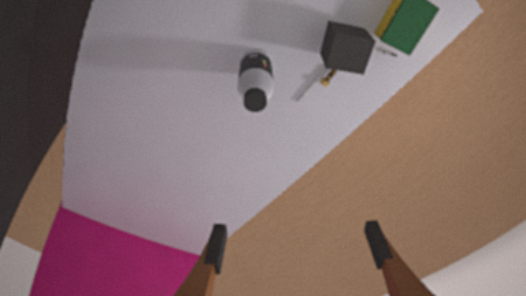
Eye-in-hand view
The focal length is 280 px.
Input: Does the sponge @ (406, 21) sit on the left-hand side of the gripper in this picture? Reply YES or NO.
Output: NO
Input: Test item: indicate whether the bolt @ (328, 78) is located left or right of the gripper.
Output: I'd say right.
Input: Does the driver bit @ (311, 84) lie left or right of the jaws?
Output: I'm going with right.
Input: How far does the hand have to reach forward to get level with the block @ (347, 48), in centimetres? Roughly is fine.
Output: 28 cm more.
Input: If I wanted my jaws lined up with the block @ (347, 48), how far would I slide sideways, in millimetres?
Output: It comes to 88 mm right.
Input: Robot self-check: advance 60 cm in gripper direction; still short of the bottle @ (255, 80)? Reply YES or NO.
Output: NO
